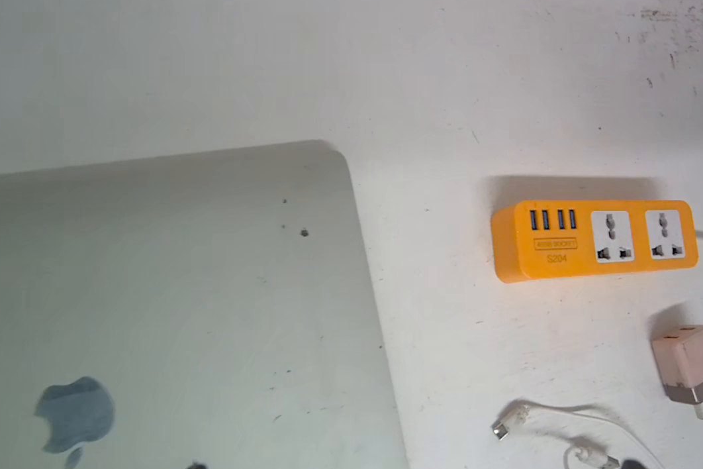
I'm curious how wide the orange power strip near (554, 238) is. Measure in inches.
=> approx. 1.9 inches
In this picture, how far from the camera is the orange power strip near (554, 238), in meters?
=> approx. 0.295 meters
